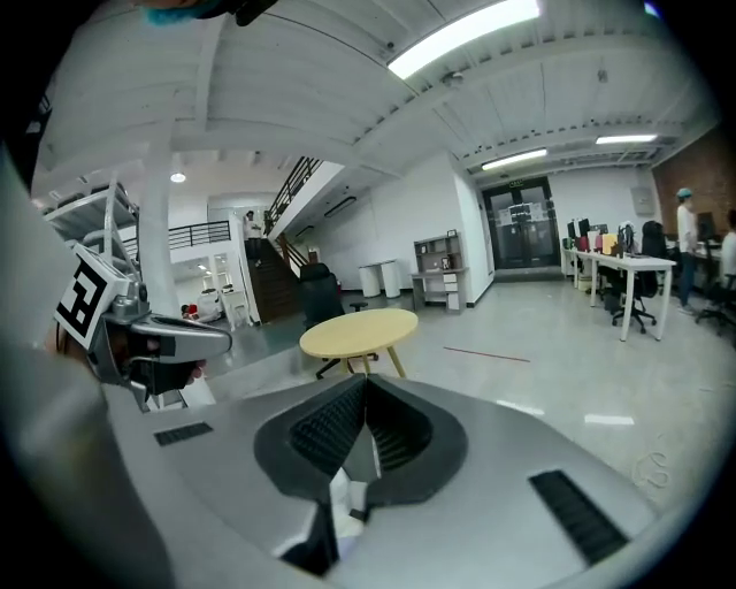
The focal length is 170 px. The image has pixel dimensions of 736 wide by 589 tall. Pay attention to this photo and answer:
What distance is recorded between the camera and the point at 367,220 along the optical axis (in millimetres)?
3953

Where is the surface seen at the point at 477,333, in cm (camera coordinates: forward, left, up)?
(183.5, -129.0, -48.7)

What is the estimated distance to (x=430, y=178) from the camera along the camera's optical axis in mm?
2649

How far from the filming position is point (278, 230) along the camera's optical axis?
510.0 centimetres

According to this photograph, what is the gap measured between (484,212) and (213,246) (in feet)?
29.060

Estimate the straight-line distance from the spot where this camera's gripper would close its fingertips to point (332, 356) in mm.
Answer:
530

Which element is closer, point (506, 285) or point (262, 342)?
point (262, 342)

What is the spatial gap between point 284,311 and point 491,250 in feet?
17.478

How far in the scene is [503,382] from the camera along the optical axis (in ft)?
3.322

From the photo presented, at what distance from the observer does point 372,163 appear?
8.081 feet

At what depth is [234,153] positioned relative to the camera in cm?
442.9

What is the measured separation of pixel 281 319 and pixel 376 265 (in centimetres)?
229.3

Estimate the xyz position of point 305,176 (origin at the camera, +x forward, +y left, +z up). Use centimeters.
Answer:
(356.9, 152.5, 276.7)

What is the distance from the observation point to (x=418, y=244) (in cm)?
314.3

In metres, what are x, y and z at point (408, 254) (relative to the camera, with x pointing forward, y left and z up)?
(3.385, -0.797, 0.747)

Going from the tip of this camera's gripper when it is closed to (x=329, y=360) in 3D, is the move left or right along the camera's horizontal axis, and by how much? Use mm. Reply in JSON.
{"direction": "left", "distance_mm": 456}

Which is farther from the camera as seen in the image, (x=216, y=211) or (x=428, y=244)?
(x=216, y=211)

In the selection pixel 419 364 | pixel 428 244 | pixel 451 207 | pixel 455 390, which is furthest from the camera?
pixel 428 244

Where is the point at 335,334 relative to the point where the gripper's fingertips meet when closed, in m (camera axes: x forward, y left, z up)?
(0.701, 0.155, -0.149)

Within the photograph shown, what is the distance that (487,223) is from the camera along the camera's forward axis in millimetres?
3863

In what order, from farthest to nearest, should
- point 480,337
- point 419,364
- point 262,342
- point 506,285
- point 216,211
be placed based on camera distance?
point 216,211 → point 506,285 → point 262,342 → point 480,337 → point 419,364

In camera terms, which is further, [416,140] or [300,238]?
[300,238]

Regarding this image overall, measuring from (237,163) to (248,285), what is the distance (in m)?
6.191

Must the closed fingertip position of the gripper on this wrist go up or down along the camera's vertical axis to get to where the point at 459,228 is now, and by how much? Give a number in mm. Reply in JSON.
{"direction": "up", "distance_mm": 1101}

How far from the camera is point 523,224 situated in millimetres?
3355

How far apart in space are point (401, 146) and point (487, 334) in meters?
2.974

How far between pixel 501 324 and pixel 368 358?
1.706 m
